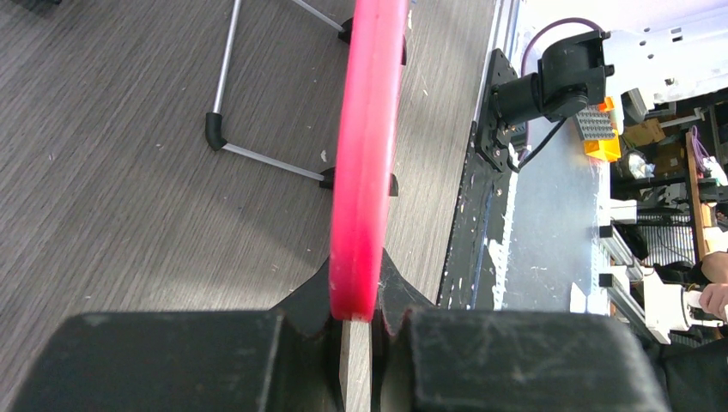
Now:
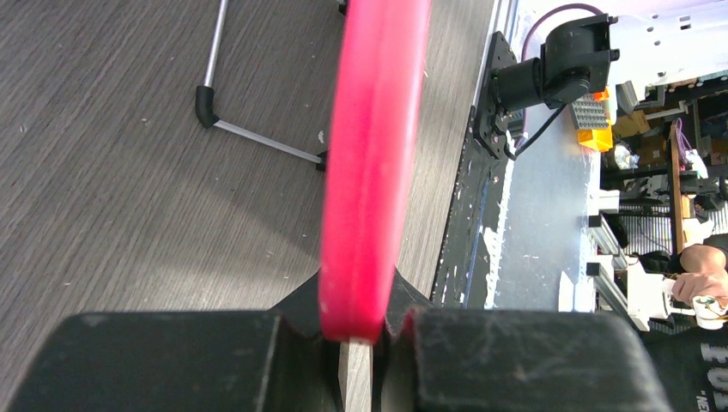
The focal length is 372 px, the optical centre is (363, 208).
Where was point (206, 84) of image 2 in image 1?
[215, 111]
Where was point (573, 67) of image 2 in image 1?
[570, 84]
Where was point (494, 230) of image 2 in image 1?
[499, 242]
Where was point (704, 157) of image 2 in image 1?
[724, 164]
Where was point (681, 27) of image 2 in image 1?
[673, 40]
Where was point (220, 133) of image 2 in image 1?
[228, 155]
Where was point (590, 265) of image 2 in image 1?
[602, 276]
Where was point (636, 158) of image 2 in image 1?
[652, 167]
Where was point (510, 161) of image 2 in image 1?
[514, 174]
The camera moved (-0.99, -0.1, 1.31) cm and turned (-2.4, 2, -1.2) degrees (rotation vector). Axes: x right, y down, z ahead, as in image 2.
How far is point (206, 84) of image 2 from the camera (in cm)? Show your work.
Match in image 1: (215, 111)
Lens distortion: small
Corrected for the turn = (215, 111) rotated by (2.4, -2, 1.2) degrees = (200, 89)
Disparity in x = 200 - 206 = -6 px, too small to triangulate
Depth ≈ 24.1 cm
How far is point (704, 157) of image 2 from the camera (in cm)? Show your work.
Match in image 1: (724, 164)
Lens distortion: small
Corrected for the turn = (724, 164) rotated by (2.4, -2, 1.2) degrees = (702, 157)
Disparity in x = 702 - 704 = -2 px, too small to triangulate
Depth ≈ 297.6 cm
